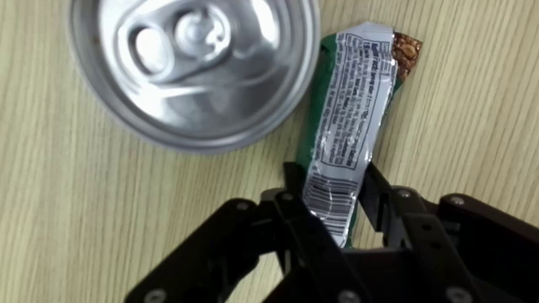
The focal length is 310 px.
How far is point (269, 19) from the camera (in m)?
0.068
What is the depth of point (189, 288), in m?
0.081
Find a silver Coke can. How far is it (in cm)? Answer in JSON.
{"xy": [189, 96], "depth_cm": 7.1}
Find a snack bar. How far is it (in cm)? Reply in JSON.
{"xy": [354, 100], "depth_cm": 14.2}
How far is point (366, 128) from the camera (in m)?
0.145
